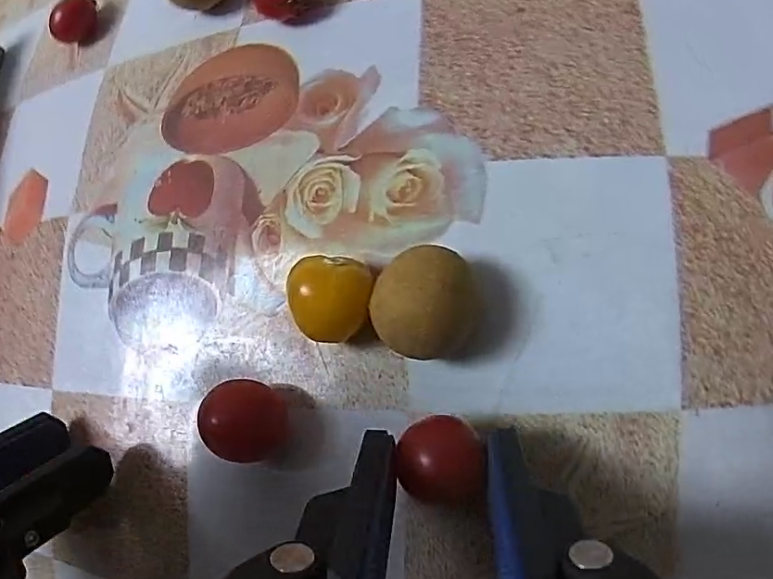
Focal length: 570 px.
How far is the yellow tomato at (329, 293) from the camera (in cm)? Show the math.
Real size ~ 2.0 cm
Edge pixels: (326, 342), (333, 256)
Size in the image = sqrt((333 - 326)**2 + (342 - 256)**2) = 86 px
Depth = focal length * real size / size in the image = 570 * 2.0 / 86 = 13.3 cm
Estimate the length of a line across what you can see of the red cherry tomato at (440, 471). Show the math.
Real size ~ 2.0 cm
Edge pixels: (439, 507), (443, 415)
Size in the image = sqrt((443 - 439)**2 + (507 - 415)**2) = 92 px
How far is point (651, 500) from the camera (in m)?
0.121
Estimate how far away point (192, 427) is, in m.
0.149
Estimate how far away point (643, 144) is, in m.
0.135
